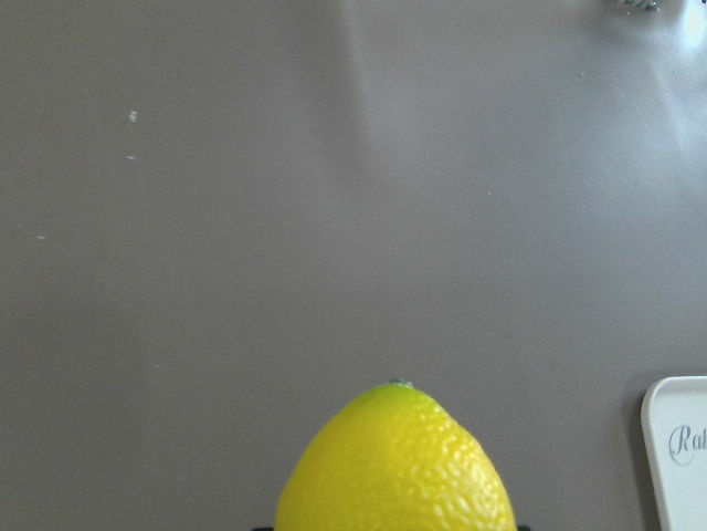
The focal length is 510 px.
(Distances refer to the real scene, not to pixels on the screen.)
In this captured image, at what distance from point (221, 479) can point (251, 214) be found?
0.153m

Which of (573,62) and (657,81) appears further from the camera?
(657,81)

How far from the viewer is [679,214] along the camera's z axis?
47.2 cm

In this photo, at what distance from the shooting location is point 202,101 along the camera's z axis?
0.332 metres

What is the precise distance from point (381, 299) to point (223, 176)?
126mm

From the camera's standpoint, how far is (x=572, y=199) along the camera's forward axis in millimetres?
427

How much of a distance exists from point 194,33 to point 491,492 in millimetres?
338

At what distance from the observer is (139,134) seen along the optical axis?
0.309 meters

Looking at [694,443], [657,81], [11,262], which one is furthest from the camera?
[657,81]

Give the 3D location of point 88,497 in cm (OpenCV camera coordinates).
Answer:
(-12.6, 10.9, 24.3)

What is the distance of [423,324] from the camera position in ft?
1.110

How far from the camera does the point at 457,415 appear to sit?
327 millimetres

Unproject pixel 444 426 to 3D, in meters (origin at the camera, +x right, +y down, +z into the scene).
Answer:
(0.023, 0.041, 0.132)

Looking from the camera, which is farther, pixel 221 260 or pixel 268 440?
pixel 221 260

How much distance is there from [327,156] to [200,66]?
0.101m

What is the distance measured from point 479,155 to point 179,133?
0.736 ft

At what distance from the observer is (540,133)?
438 mm

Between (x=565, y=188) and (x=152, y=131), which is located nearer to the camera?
(x=152, y=131)

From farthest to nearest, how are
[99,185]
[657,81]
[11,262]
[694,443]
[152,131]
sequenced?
[657,81] → [694,443] → [152,131] → [99,185] → [11,262]

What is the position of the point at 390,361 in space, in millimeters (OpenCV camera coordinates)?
(23, 58, 322)

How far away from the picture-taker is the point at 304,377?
299 mm

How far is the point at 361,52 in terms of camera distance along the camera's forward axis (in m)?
0.394

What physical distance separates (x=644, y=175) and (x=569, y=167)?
0.294ft
